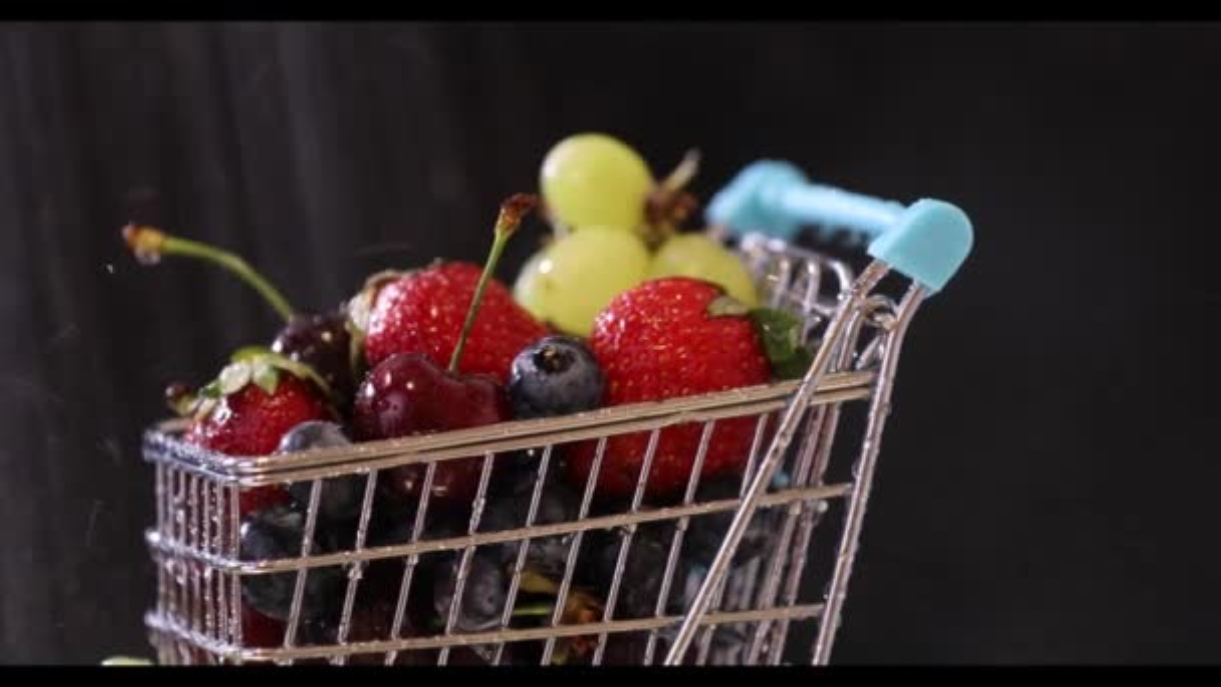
The estimated width of the cherry @ 438,392 is 1.9 cm.
Going by longest dimension, the larger of the cherry @ 438,392 and the metal wire basket @ 651,549 is the metal wire basket.
Seen from the camera, the metal wire basket @ 651,549 lies at a depth of 35.1 cm.
Relative to the camera, the green grape @ 581,276 sits at a depth of 42.6 cm.
The length of the green grape @ 581,276 is about 2.3 cm.
To fit around the strawberry @ 677,366, the fingers should spread 2.7 cm.
A straight line from the strawberry @ 677,366 to the green grape @ 581,276 would be 7.0 cm long.
